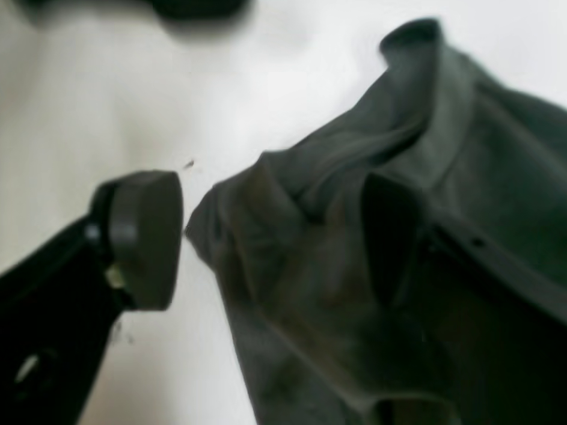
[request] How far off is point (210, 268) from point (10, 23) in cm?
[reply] About 40.2 centimetres.
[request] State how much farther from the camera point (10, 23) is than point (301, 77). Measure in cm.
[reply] About 11.0 centimetres.
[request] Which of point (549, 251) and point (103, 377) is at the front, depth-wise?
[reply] Point (549, 251).
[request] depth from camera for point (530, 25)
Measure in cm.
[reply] About 22.9 centimetres.
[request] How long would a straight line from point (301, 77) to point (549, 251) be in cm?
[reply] About 18.7 centimetres.
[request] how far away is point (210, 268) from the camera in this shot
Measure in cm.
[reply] About 19.9 centimetres.
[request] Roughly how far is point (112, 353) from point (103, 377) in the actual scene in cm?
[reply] About 1.5 centimetres.
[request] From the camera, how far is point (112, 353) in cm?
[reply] About 20.7 centimetres.
